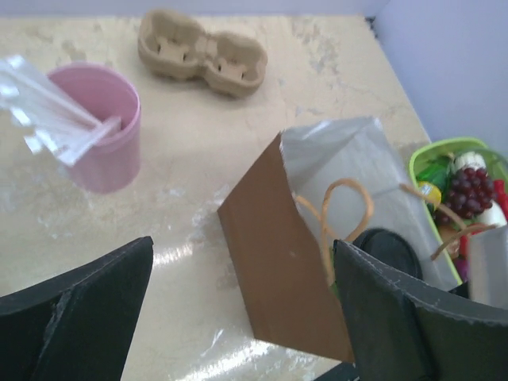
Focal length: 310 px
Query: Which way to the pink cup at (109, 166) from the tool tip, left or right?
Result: left
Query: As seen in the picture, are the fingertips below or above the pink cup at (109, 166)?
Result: below
